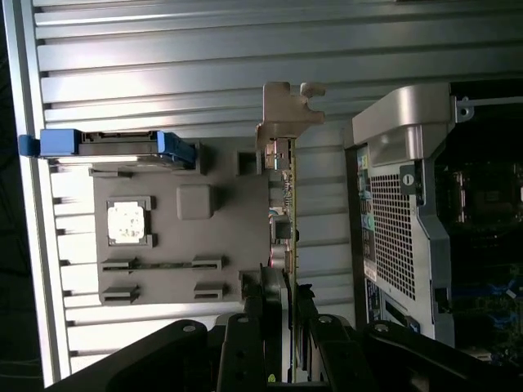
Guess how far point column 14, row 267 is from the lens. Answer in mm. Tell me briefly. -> The depth of point column 14, row 267 is 1347mm.
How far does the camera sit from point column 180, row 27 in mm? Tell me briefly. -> Point column 180, row 27 sits 402mm from the camera.
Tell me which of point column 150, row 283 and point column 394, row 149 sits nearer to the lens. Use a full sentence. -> In the comparison between point column 150, row 283 and point column 394, row 149, the closer to the camera is point column 394, row 149.
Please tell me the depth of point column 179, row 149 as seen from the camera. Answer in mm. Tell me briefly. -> The camera is separated from point column 179, row 149 by 288mm.
